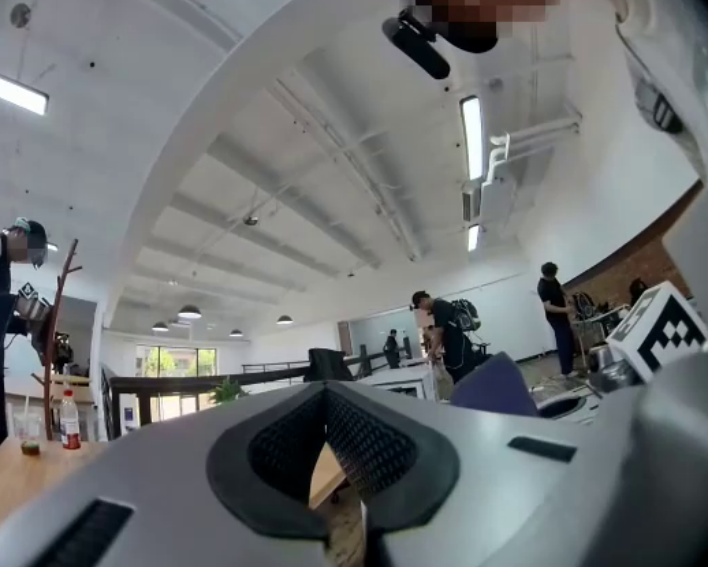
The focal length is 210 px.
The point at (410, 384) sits 179 centimeters from the camera.
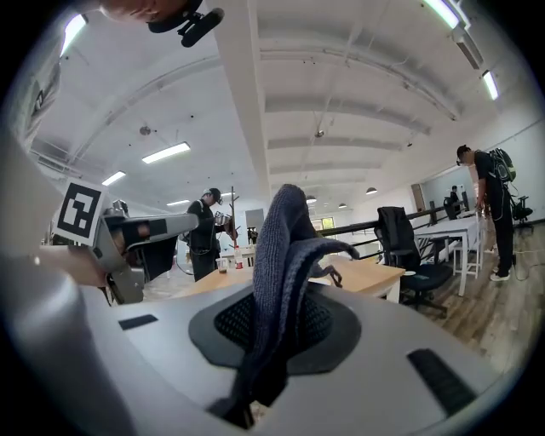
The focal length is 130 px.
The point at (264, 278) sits 8 centimeters from the camera.
